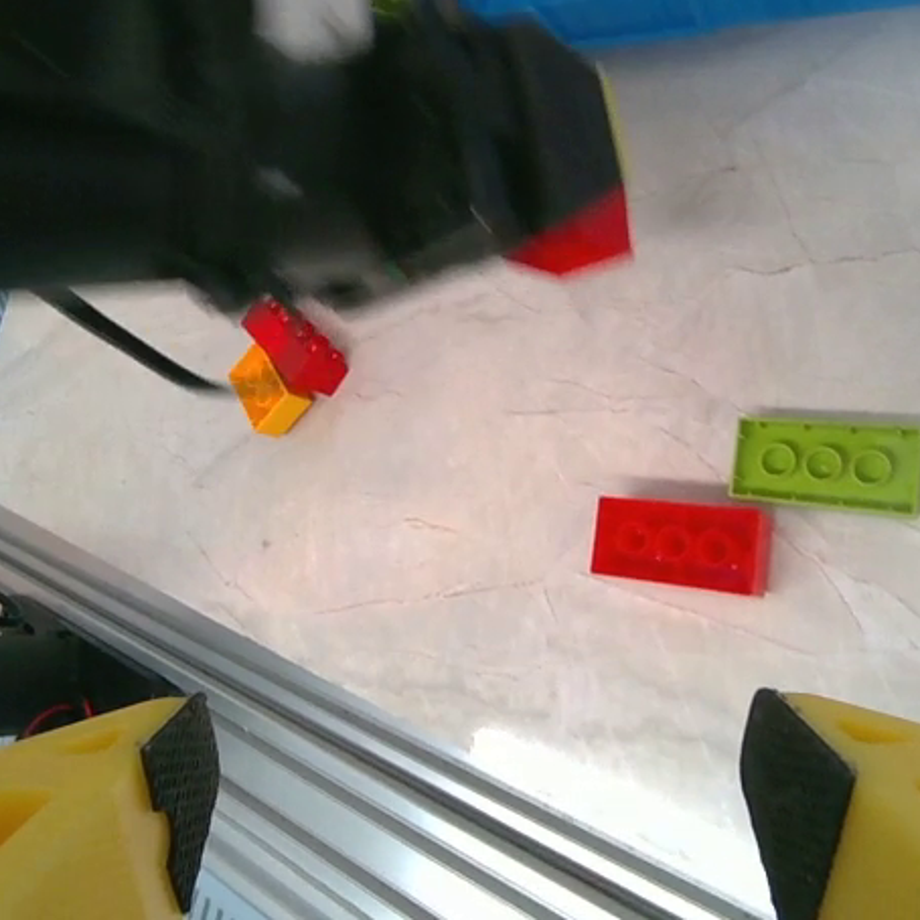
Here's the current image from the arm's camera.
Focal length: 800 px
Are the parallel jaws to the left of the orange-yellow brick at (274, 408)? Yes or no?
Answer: no
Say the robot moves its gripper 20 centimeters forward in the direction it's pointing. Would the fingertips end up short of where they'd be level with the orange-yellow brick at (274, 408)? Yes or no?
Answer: yes
